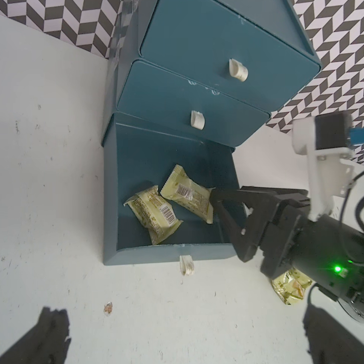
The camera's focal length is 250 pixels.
If you want to line up with the small crumb @ column 108, row 307, is it a left or a right move?
Left.

Along the approach direction, how far is the small crumb @ column 108, row 307 past the fingertips?
12.4 cm.

